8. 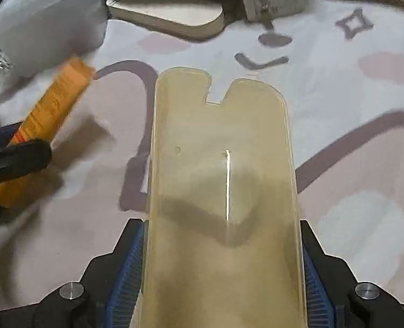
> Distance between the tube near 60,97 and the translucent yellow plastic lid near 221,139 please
They're about 9.6 cm apart.
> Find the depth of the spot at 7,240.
It's about 18.0 cm away.
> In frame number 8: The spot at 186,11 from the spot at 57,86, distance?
I get 12.1 cm.
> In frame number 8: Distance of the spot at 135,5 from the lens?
About 26.6 cm from the camera.
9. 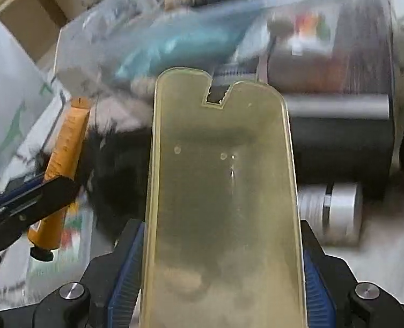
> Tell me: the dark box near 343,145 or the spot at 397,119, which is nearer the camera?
The dark box near 343,145 is nearer the lens.
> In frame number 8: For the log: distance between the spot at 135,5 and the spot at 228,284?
Best guess: 24.7 cm.
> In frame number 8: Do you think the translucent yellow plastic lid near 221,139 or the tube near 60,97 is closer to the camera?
It looks like the translucent yellow plastic lid is nearer.
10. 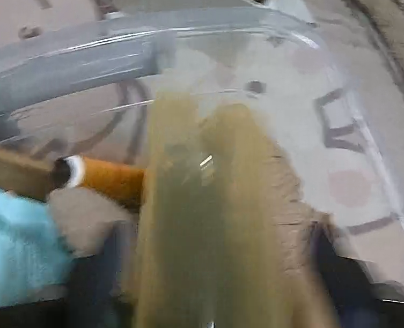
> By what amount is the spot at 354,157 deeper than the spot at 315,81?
The spot at 354,157 is 20.9 cm farther back.
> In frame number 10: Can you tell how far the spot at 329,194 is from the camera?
Estimated at 35.4 cm.
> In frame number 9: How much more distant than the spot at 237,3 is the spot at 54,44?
The spot at 54,44 is 99.6 cm farther back.
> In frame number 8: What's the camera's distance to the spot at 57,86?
Close to 17.3 cm.
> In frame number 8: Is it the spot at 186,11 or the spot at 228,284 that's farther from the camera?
The spot at 186,11 is the farther one.
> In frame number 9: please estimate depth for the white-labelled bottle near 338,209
It's about 24.4 cm away.
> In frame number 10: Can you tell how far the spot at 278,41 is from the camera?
Roughly 16.1 cm from the viewpoint.
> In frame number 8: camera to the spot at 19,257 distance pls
Depth: 17.1 cm.
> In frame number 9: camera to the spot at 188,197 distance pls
The depth is 13.9 cm.
